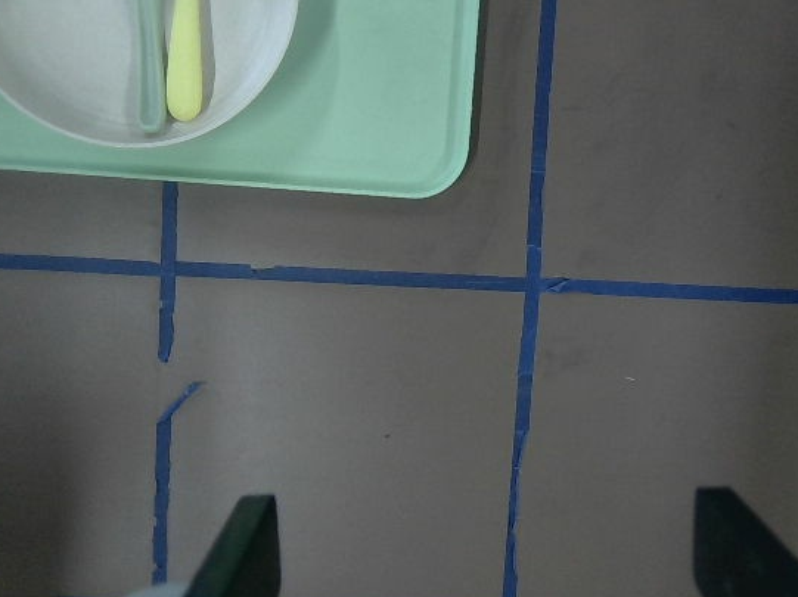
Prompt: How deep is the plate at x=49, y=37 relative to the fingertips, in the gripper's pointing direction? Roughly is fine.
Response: 29 centimetres

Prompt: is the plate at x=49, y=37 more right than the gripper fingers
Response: no

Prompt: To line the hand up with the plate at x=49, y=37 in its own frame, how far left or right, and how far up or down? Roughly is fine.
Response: 26 centimetres to the left / 17 centimetres up

